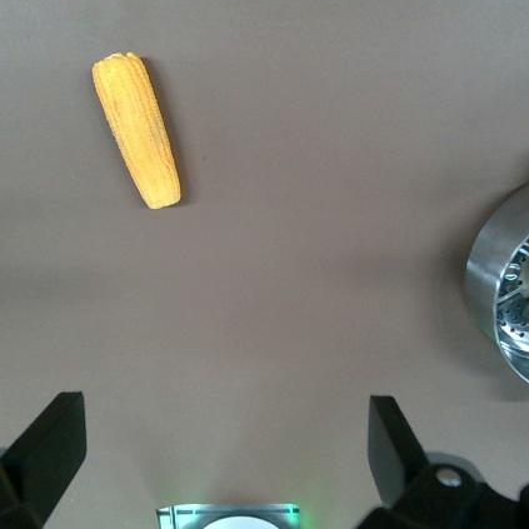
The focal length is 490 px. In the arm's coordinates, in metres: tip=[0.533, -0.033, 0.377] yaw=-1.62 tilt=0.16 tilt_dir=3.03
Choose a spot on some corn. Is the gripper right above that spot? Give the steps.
Corn: pixel (125, 91)
Spot straight below the gripper: (253, 190)
Offset right in the image ≈ -0.117 m
Offset up in the image ≈ 0.104 m
Image right, in the arm's axes = (cos(yaw), sin(yaw)) = (cos(-1.62), sin(-1.62)) = (-0.049, -0.999)
Image up, in the arm's axes = (-sin(yaw), cos(yaw)) = (0.999, -0.049)
Move = offset right · image right + offset up · image up = -0.117 · (-0.049, -0.999) + 0.104 · (0.999, -0.049) = (0.110, 0.112) m
New position = tip + move = (0.533, -0.033) + (0.110, 0.112) = (0.643, 0.079) m
Length of the move = √(0.110² + 0.112²) = 0.157 m
Lined up (within 0.02 m)? 0.157 ≥ 0.02, so no
